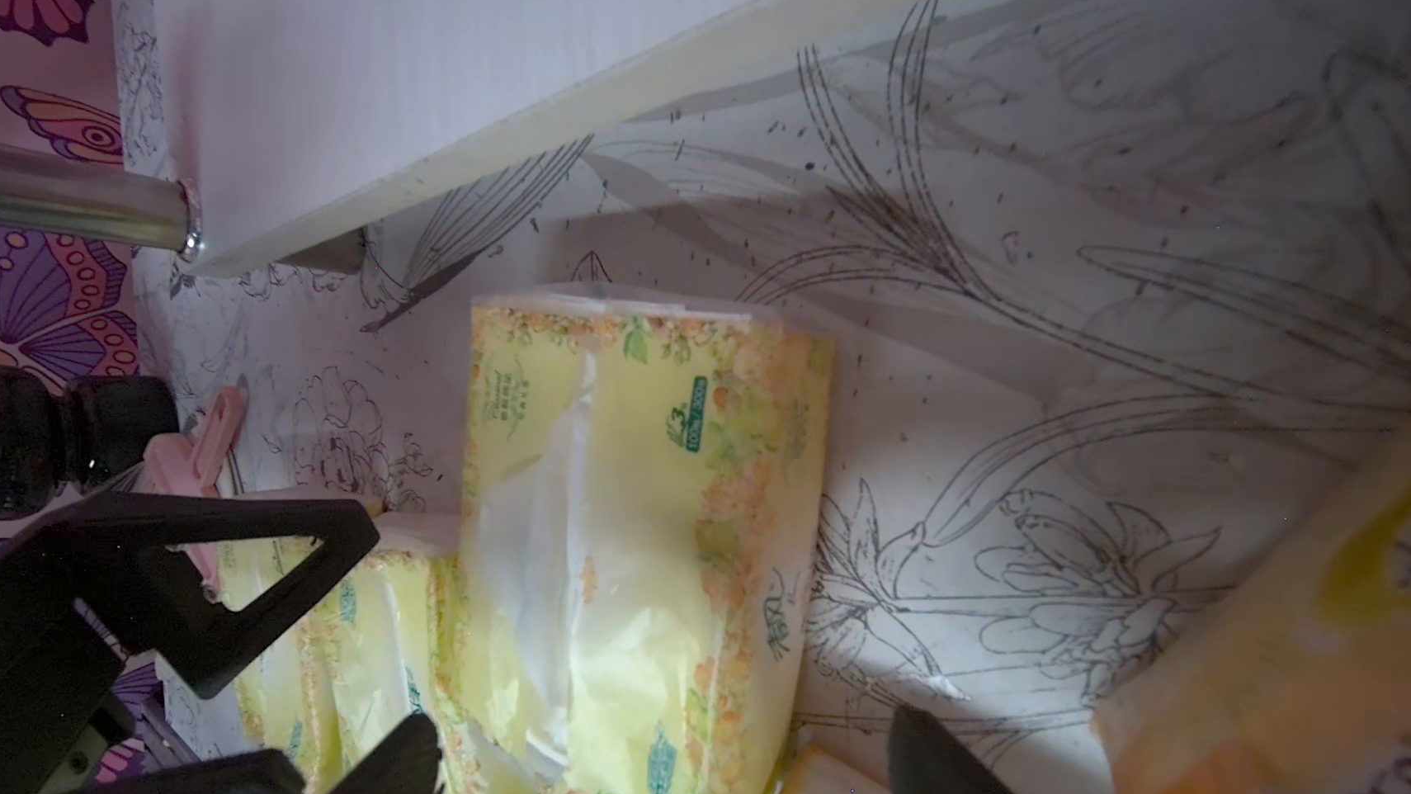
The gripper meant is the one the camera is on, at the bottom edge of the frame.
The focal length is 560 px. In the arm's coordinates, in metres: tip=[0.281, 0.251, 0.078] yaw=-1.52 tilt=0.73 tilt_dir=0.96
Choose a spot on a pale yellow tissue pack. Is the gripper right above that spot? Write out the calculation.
Pale yellow tissue pack: at (620, 647)
Going straight down, the gripper lands at: (753, 673)
Gap right in the image ≈ -0.029 m
Gap up in the image ≈ 0.001 m
Image right, in the arm's axes = (cos(yaw), sin(yaw)) = (cos(-1.52), sin(-1.52)) = (0.051, -0.999)
Image up, in the arm's axes = (-sin(yaw), cos(yaw)) = (0.999, 0.051)
Move = gap right × image right + gap up × image up = -0.029 × (0.051, -0.999) + 0.001 × (0.999, 0.051) = (0.000, 0.029) m
Goal = tip + move = (0.281, 0.251) + (0.000, 0.029) = (0.281, 0.280) m
Distance to move = √(0.000² + 0.029²) = 0.029 m
Lined up (within 0.02 m)? 0.029 ≥ 0.02, so no
